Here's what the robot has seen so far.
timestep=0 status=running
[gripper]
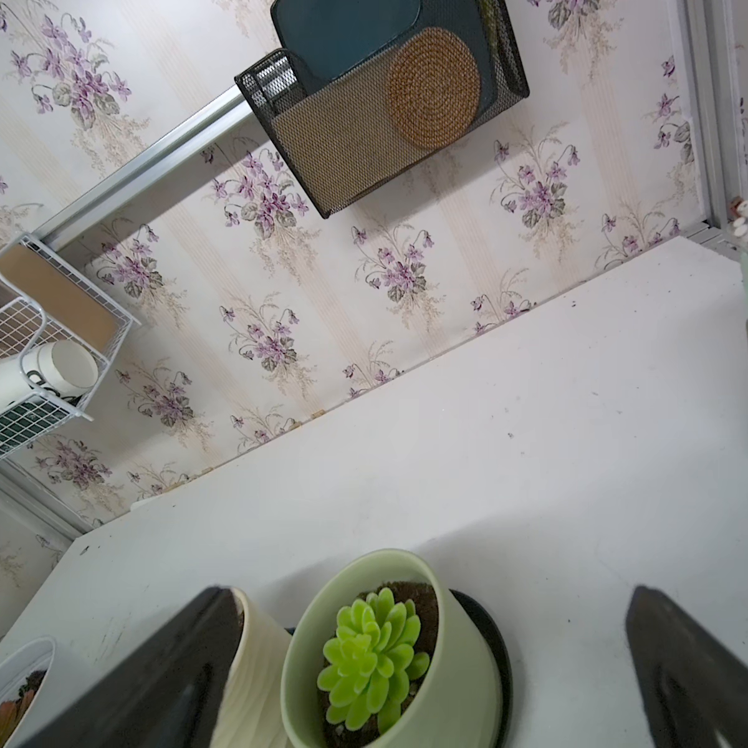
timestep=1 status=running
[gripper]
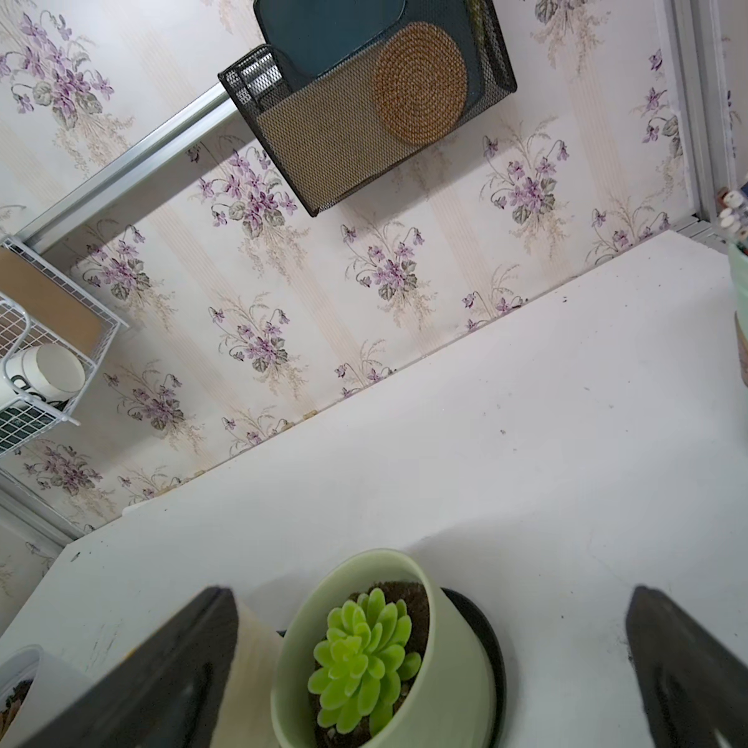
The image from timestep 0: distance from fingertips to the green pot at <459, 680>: 151mm.
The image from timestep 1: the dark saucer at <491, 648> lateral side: Right.
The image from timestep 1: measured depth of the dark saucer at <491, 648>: 267mm.
